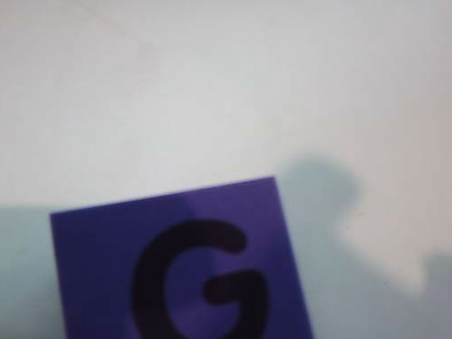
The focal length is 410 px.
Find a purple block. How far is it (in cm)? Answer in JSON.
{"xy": [189, 334], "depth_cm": 8.6}
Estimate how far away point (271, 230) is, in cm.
9.4
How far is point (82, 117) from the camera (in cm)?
14.2
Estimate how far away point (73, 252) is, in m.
0.084
